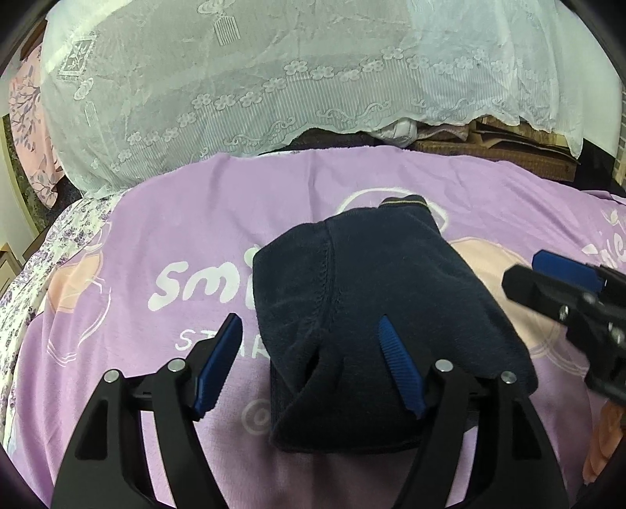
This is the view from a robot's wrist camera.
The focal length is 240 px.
Checking: how far is the point at (453, 406) from my camera right now?
A: 7.2 cm B: 5.1 cm C: 3.6 cm

B

What's the z-distance of the point at (378, 260) from the camera?
A: 10.7 cm B: 18.3 cm

B

What depth would a depth sensor at the camera report for the point at (407, 65)?
A: 54.8 cm B: 37.4 cm

B

What is the distance between the camera and the point at (335, 297)?
A: 3.6 cm B: 7.8 cm C: 16.9 cm

C

distance from camera to the point at (187, 197)?
A: 36.0 cm B: 16.5 cm

A

closer one? the point at (508, 177) / the point at (429, 268)
A: the point at (508, 177) B: the point at (429, 268)

B

